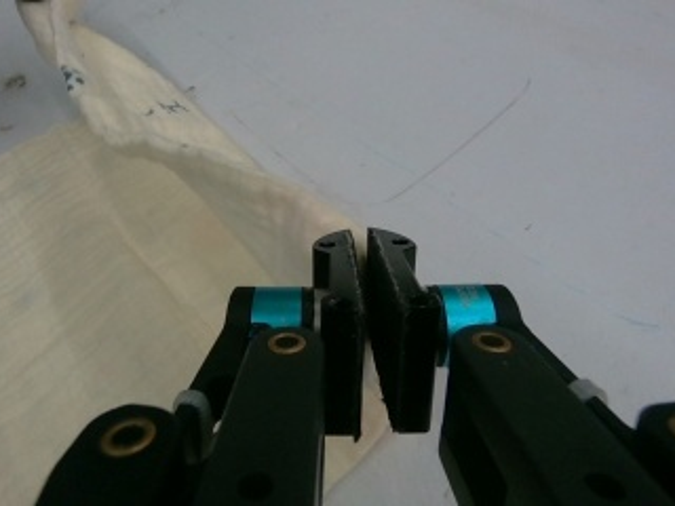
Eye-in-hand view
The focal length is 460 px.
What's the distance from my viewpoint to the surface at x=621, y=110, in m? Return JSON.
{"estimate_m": 0.243}
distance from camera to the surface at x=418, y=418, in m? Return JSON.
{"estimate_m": 0.082}
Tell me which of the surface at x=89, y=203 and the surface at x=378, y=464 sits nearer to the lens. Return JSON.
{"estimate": "surface at x=378, y=464"}
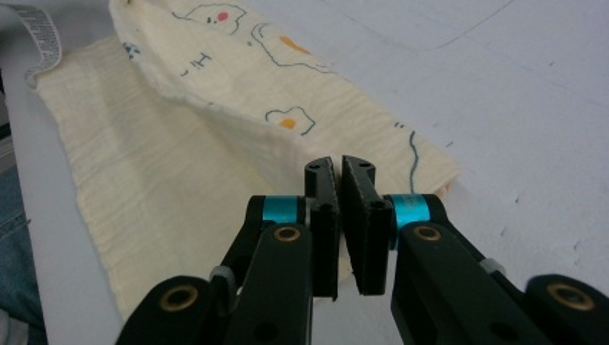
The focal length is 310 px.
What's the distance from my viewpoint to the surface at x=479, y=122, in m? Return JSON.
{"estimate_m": 0.174}
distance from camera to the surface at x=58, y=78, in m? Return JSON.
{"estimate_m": 0.269}
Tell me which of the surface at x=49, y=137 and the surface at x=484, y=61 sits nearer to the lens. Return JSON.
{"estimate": "surface at x=484, y=61"}
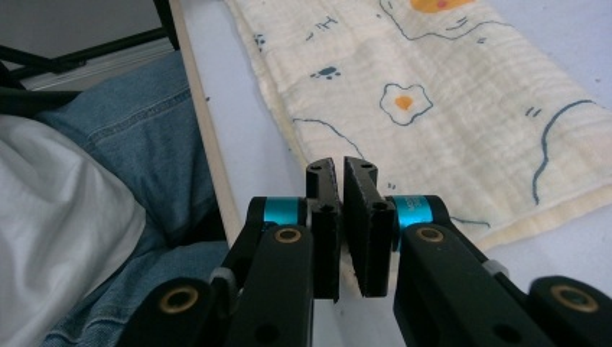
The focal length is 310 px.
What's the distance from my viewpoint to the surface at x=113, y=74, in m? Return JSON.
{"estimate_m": 1.164}
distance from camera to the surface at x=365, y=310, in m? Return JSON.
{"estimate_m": 0.125}
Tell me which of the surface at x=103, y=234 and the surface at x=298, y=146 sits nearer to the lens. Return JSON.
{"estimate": "surface at x=298, y=146"}
